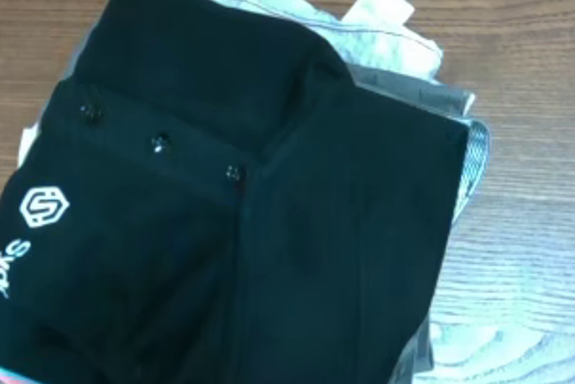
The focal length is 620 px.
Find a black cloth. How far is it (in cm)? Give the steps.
Position in the image: (213, 303)
Edge pixels: (31, 151), (429, 302)
Span in pixels = √((429 − 31)² + (302 − 151)²) = 426 px
Real span ≈ 21.2 cm
Distance = focal length × real span ÷ span in pixels = 620 × 21.2 ÷ 426 = 30.9 cm
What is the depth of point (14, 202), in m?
0.31
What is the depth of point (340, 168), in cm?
29.7
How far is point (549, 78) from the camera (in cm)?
43.2
